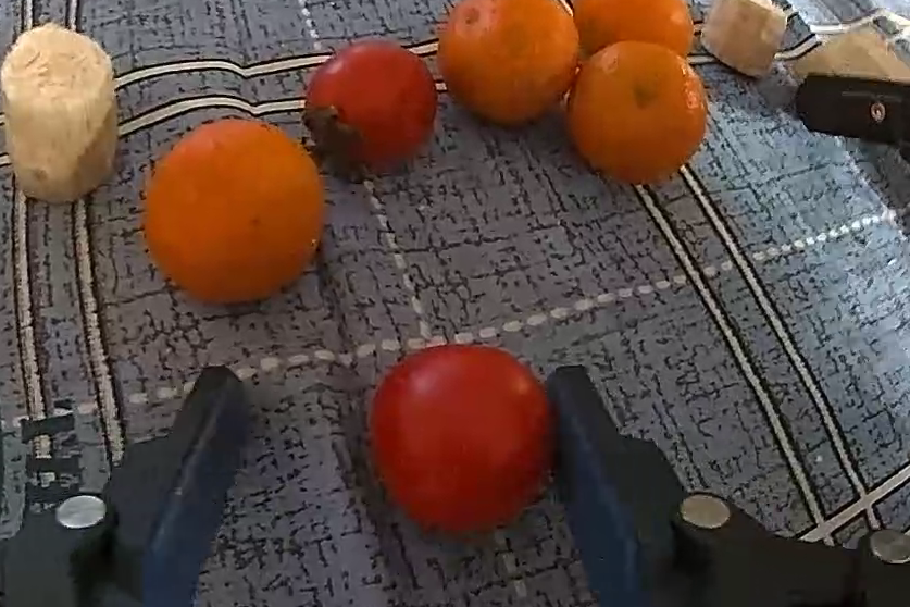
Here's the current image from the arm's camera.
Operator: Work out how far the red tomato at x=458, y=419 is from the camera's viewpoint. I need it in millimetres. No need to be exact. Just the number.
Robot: 100
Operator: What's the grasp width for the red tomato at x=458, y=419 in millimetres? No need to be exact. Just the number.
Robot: 29
